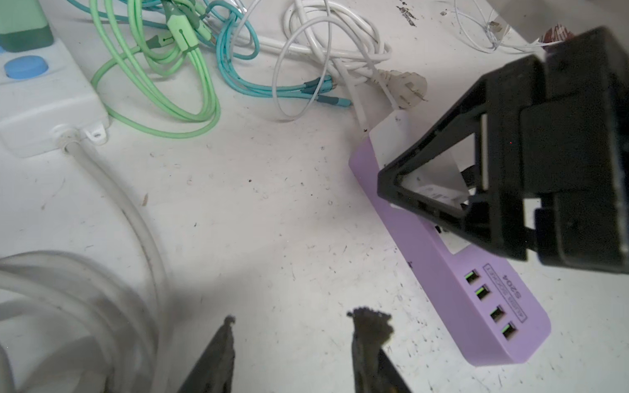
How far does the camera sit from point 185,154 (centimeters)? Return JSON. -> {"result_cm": 19.0}
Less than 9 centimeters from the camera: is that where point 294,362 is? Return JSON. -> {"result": false}
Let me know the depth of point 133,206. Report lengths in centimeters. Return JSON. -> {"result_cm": 16.1}
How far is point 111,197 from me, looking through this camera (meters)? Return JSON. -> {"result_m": 0.159}
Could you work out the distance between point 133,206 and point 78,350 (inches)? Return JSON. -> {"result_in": 2.8}
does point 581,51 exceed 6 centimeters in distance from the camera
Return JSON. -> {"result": true}
